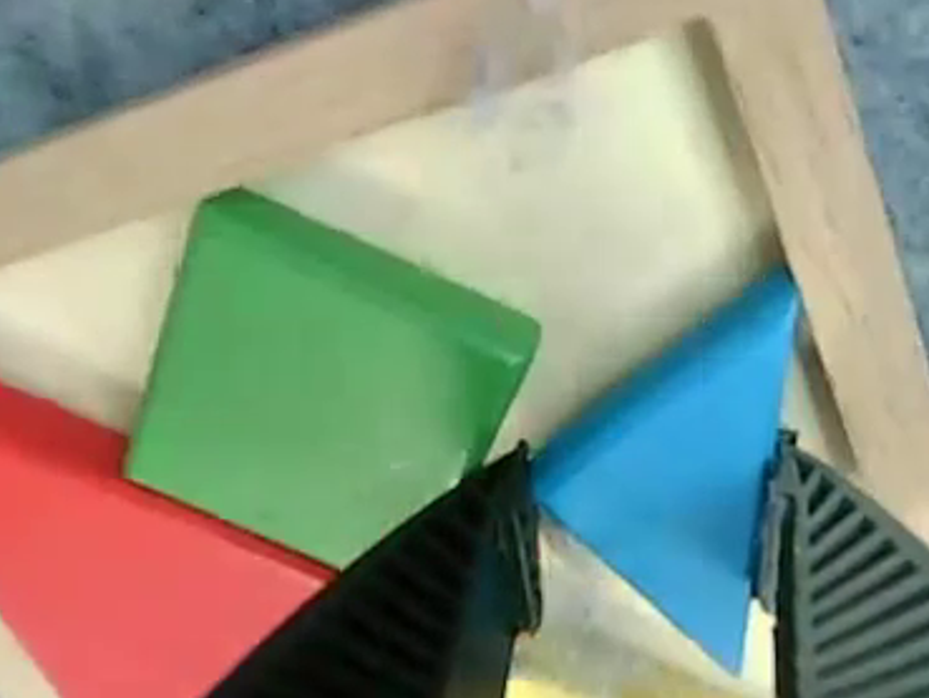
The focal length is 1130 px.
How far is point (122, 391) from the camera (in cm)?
13.0
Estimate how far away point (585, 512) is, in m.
0.119
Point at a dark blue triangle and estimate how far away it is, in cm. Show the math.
Location: (653, 480)
Endpoints: (554, 438), (765, 473)
Size in pixels = √((765 - 554)² + (473 - 438)²) = 214 px
True size ≈ 2.3 cm
Depth = focal length · true size / size in pixels = 1130 · 2.3 / 214 = 12.1 cm
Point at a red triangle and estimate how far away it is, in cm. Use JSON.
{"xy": [132, 593], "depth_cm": 13.3}
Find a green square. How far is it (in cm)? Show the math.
Location: (333, 381)
Endpoints: (164, 323), (477, 462)
Size in pixels = √((477 - 164)² + (462 - 323)²) = 342 px
True size ≈ 3.5 cm
Depth = focal length · true size / size in pixels = 1130 · 3.5 / 342 = 11.6 cm
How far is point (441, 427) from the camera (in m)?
0.119
